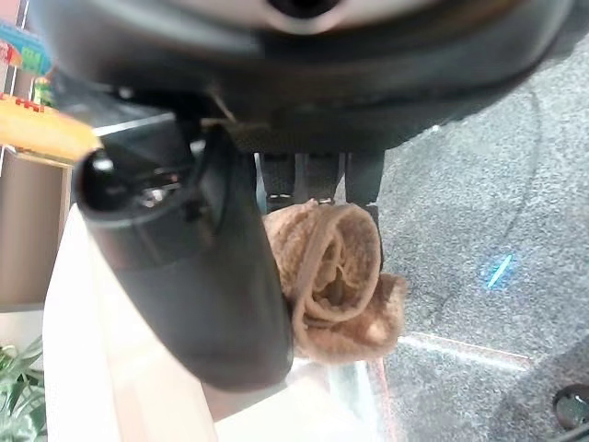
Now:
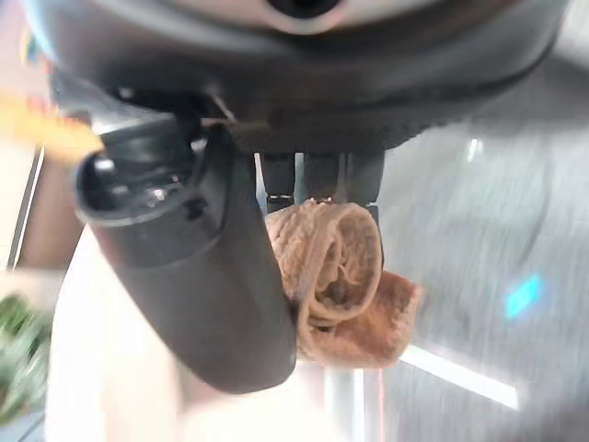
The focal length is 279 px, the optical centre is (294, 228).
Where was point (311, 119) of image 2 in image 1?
on the gripper
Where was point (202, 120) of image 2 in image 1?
on the gripper
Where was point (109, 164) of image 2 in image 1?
on the gripper
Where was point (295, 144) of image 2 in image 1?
on the gripper
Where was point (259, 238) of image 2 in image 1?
on the gripper
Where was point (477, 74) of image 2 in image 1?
on the gripper
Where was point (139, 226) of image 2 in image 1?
on the gripper
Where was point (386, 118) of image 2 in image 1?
on the gripper
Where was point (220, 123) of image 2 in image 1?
on the gripper
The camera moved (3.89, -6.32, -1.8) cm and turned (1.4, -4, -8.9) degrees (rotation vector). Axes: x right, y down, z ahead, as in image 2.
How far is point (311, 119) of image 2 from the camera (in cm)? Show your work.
Same point in image 1: it moves with the camera, so can't triangulate
Depth by eye ~ 6.0 cm
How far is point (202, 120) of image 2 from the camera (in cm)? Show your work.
Same point in image 1: it moves with the camera, so can't triangulate
Depth by eye ~ 5.9 cm
